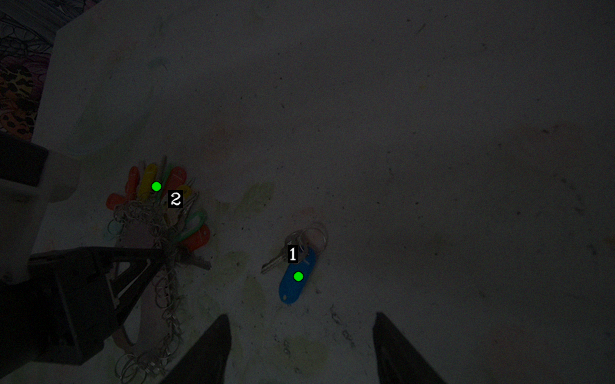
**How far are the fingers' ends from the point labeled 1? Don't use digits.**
Nine centimetres

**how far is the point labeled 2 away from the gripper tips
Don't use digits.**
Twenty-seven centimetres

